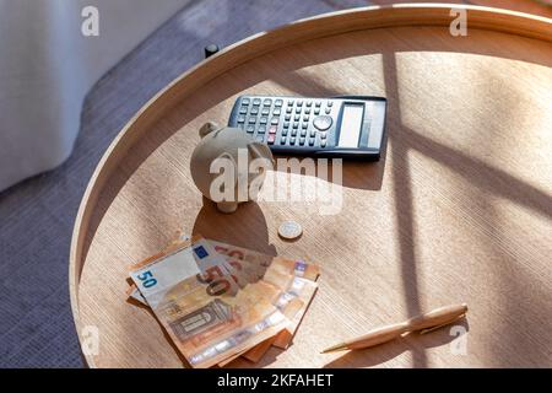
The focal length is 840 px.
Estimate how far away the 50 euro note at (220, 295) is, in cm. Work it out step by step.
Edge pixels: (159, 324), (280, 263)
Actual span parallel to the image plane ≈ 16.8 cm
Span in pixels = √((280 − 159)² + (324 − 263)²) = 136 px
Distance from the camera = focal length × actual span / span in pixels = 840 × 16.8 / 136 = 103.8 cm
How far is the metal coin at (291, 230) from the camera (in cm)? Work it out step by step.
Edge pixels: (277, 231), (302, 231)
Actual span parallel to the image plane ≈ 3.4 cm
Span in pixels = 302 − 277 = 25 px
Distance from the camera = focal length × actual span / span in pixels = 840 × 3.4 / 25 = 114.2 cm
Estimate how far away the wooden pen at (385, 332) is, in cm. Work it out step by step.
Edge pixels: (322, 353), (467, 305)
Actual span parallel to the image plane ≈ 18.3 cm
Span in pixels = √((467 − 322)² + (353 − 305)²) = 153 px
Distance from the camera = focal length × actual span / span in pixels = 840 × 18.3 / 153 = 100.5 cm
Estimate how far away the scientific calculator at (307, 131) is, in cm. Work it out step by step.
Edge pixels: (227, 121), (385, 129)
Actual span parallel to the image plane ≈ 22.5 cm
Span in pixels = √((385 − 227)² + (129 − 121)²) = 158 px
Distance from the camera = focal length × actual span / span in pixels = 840 × 22.5 / 158 = 119.6 cm
